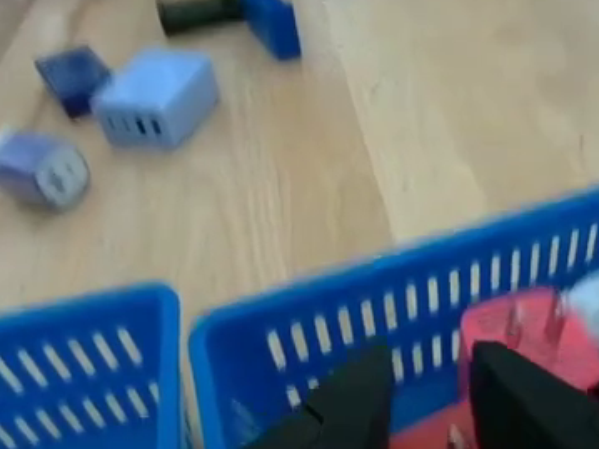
Aligning the fingers with the blue basket at (30, 388), as seen in the wrist camera, takes a vertical move of 4.0 centimeters down.
From the fingertips, the distance to the long blue plastic compartment tray at (257, 381) comes to 6.4 centimeters.
The light blue block at (157, 100) lies ahead of the gripper tips, along the gripper axis, by 19.3 centimeters.
To grasp the light blue block at (157, 100), the jaws have to slide left.
Seen from the wrist camera, the blue basket at (30, 388) is offset from the fingertips by 11.9 centimeters to the left.
Counting only the direction the gripper points, the blue basket at (30, 388) is ahead of the jaw tips by 4.7 centimeters.
